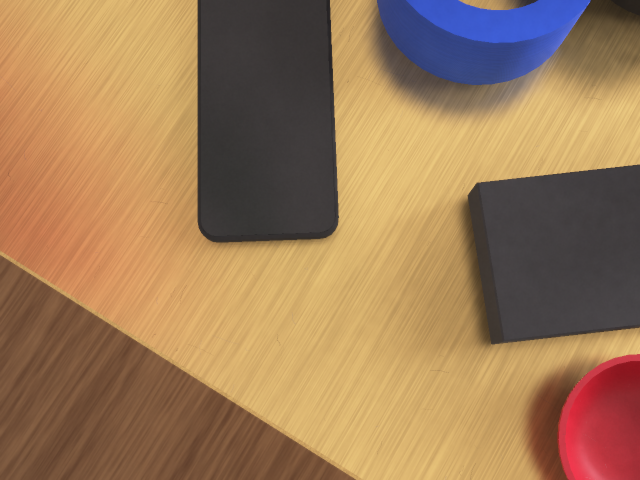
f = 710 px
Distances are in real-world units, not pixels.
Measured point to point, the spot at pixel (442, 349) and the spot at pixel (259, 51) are 18.3 cm apart.
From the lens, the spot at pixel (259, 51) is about 37.8 cm away.
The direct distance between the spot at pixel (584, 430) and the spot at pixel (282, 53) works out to 24.4 cm.
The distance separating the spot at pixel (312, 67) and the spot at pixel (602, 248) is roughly 17.3 cm.
